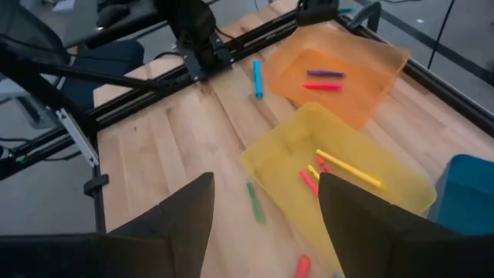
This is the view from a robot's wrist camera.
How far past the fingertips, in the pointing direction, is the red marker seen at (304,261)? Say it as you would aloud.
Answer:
Twenty centimetres.
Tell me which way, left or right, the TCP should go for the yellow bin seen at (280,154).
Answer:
Right.
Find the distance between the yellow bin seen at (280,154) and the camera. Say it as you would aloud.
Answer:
Fifty-one centimetres.
